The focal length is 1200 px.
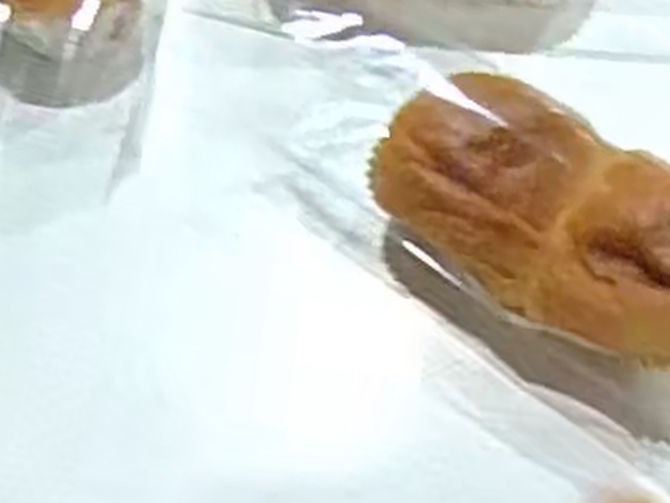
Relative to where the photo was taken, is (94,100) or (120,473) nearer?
(120,473)

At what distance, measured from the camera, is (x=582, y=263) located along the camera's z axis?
39.8 cm

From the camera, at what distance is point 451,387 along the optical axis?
41.9 centimetres

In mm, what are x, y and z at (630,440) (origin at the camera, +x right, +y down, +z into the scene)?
(99, 64, 399)

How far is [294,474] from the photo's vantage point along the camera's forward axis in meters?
0.413

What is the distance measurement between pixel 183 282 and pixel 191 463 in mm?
70

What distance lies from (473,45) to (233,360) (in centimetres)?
16.2

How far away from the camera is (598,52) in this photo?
1.603 ft

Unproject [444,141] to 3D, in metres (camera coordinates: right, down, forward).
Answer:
(0.038, -0.039, 0.418)

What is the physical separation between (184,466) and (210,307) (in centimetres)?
6.0

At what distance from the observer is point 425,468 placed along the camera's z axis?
1.334ft

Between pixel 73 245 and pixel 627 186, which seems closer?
pixel 627 186

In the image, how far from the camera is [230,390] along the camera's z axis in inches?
17.03

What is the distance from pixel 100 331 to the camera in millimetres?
449

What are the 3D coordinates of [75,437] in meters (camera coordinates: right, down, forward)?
(-0.088, 0.063, 0.429)

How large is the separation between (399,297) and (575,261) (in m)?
0.071

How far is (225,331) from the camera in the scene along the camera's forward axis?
0.444 m

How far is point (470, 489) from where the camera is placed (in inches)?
15.79

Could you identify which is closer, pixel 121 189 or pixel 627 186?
pixel 627 186

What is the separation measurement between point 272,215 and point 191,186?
37 mm

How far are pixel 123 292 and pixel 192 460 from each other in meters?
0.072
